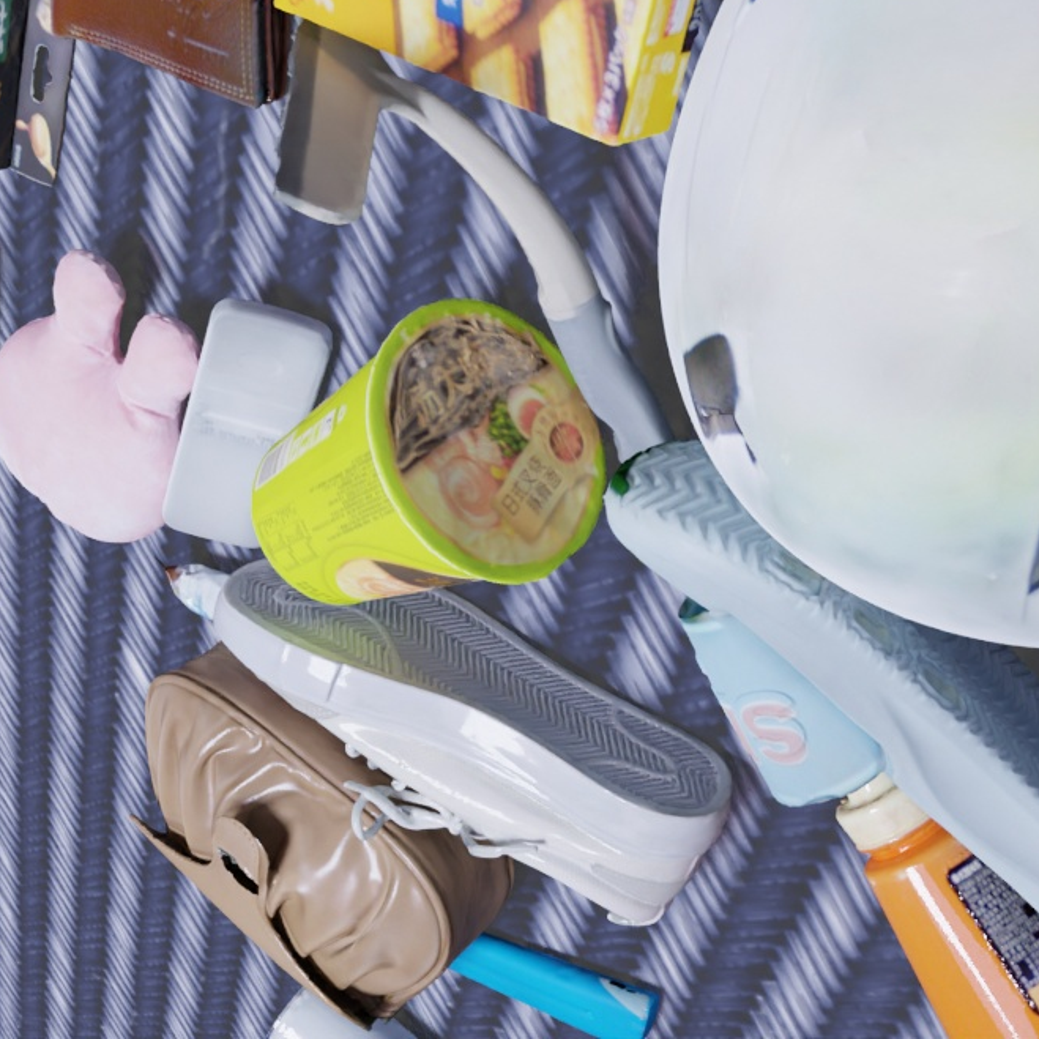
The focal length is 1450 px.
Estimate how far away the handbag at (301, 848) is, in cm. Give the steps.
Edge pixels: (151, 681), (483, 932)
True size across the view ~ 20.9 cm
Size in the image = sqrt((483 - 151)**2 + (932 - 681)**2) = 416 px
Distance = focal length * true size / size in the image = 1450 * 20.9 / 416 = 72.8 cm
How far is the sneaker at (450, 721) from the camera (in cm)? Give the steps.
Edge pixels: (180, 568), (691, 871)
True size across the view ~ 26.4 cm
Size in the image = sqrt((691 - 180)**2 + (871 - 568)**2) = 594 px
Distance = focal length * true size / size in the image = 1450 * 26.4 / 594 = 64.4 cm
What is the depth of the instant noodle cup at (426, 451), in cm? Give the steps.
Edge pixels: (254, 473), (604, 473)
True size across the view ~ 14.3 cm
Size in the image = 604 - 254 = 350 px
Distance = focal length * true size / size in the image = 1450 * 14.3 / 350 = 59.2 cm
